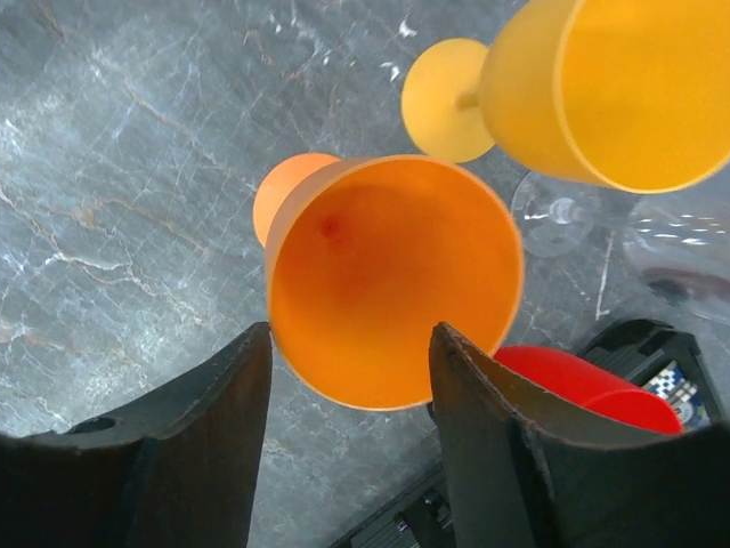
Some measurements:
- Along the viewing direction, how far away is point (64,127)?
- Maybe 260 mm.
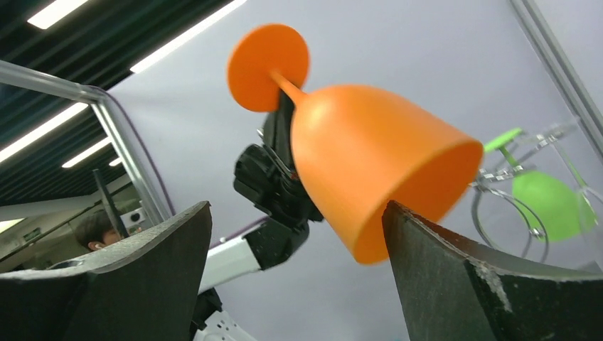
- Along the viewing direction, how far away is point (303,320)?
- Maybe 793 mm.
